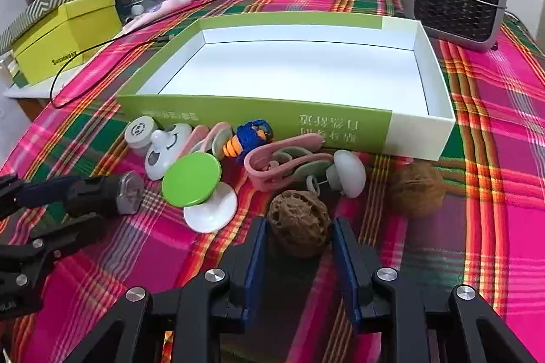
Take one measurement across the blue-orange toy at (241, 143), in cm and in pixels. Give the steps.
Real size: about 3.1 cm
Edge pixels: (226, 156), (267, 123)
Apparent size = sqrt((267 - 226)^2 + (156 - 123)^2) = 53 px
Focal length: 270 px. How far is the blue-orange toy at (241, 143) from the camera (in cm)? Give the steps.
Depth = focal length * real size / apparent size = 270 * 3.1 / 53 = 15.8 cm
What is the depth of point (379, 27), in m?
0.23
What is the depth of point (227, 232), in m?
0.14
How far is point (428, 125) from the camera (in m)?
0.13
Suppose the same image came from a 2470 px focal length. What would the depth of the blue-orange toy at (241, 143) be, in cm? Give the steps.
Depth = focal length * real size / apparent size = 2470 * 3.1 / 53 = 144.5 cm
